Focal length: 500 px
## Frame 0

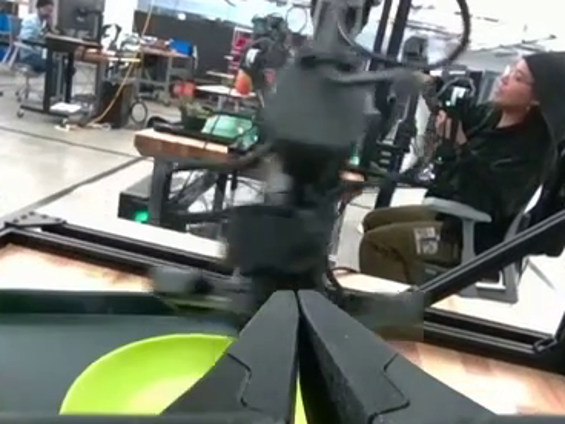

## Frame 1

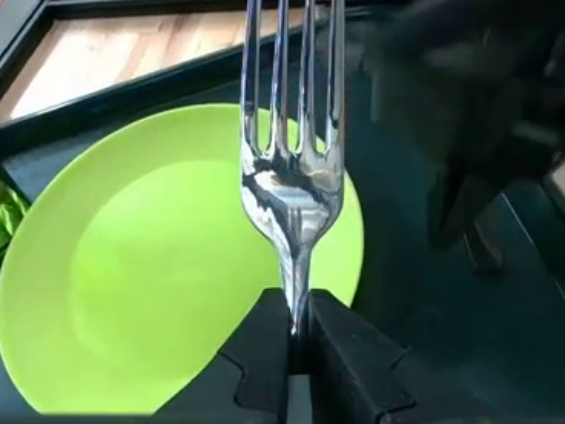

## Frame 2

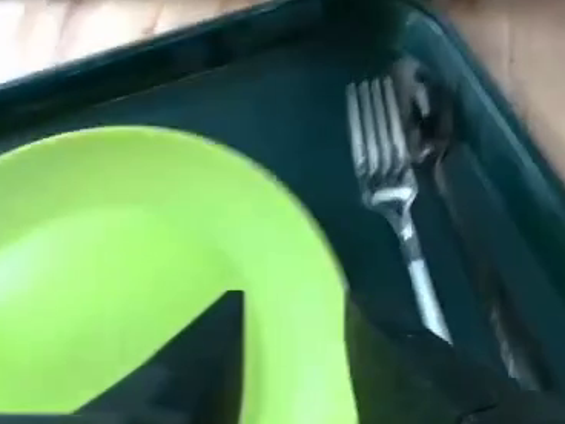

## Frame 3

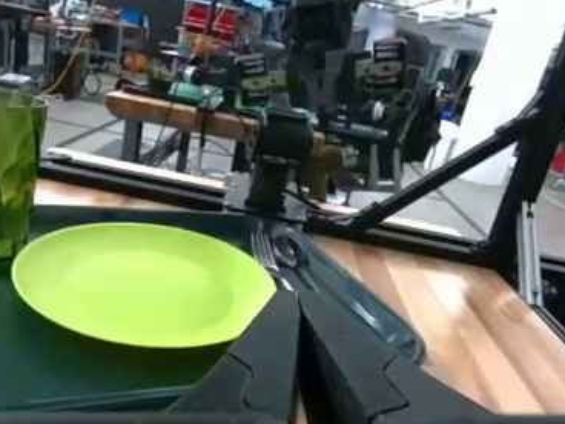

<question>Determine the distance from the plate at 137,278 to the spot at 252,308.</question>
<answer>123 mm.</answer>
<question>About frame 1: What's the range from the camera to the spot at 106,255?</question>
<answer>344 mm.</answer>
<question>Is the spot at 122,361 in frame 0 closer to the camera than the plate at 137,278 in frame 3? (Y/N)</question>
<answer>Y.</answer>
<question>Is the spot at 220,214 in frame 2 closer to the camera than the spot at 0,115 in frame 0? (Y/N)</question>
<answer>Y.</answer>
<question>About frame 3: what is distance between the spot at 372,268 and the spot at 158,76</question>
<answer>1548 mm.</answer>
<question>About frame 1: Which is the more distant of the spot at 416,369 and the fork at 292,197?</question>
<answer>The fork at 292,197.</answer>
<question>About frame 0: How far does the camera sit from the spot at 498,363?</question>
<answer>608 mm.</answer>
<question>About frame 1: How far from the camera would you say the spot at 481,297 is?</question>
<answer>283 mm.</answer>
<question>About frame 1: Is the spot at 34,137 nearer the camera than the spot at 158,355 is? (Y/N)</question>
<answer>N.</answer>
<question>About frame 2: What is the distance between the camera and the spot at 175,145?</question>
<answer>240 mm.</answer>
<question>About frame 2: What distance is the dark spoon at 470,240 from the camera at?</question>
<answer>228 mm.</answer>
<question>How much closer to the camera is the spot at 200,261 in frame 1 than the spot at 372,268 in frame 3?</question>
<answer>344 mm.</answer>
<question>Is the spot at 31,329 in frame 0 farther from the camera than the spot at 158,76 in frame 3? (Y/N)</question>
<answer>N.</answer>
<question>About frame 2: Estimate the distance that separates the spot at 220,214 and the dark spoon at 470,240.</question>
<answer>114 mm.</answer>
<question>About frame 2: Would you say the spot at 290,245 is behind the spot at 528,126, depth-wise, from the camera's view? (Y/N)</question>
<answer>N.</answer>
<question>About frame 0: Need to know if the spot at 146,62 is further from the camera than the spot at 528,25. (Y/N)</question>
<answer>Y.</answer>
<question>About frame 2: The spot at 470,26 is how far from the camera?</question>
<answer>296 mm.</answer>
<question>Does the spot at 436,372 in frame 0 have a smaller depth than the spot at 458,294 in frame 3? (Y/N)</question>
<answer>Y.</answer>
